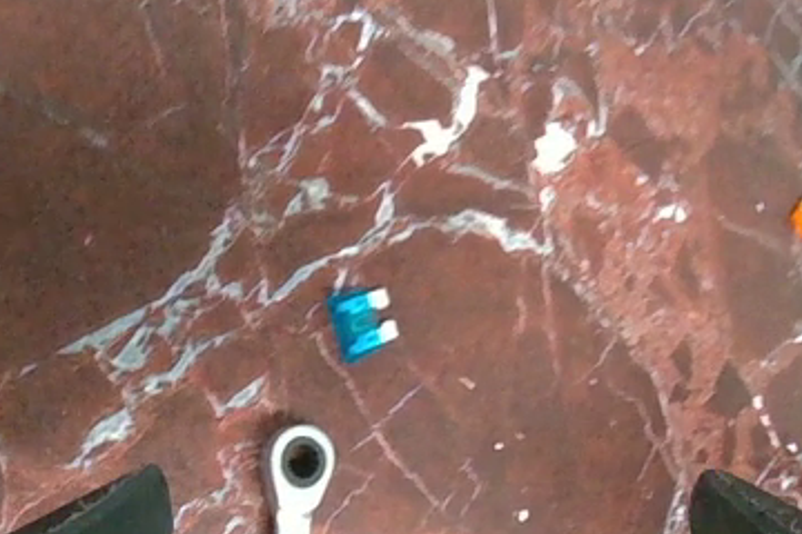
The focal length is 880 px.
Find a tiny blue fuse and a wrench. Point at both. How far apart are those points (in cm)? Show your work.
Tiny blue fuse: at (357, 310), depth ≈ 23.8 cm
Wrench: at (299, 455), depth ≈ 22.8 cm
Offset across the image ≈ 4.1 cm
Depth offset = 23.8 − 22.8 = 1.0 cm
Straight-line distance = √(offset across the image² + depth offset²) = √(4.1² + 1.0²) = 4.2 cm
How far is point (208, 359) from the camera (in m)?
0.215
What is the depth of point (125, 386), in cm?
20.2
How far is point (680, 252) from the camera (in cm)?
33.4
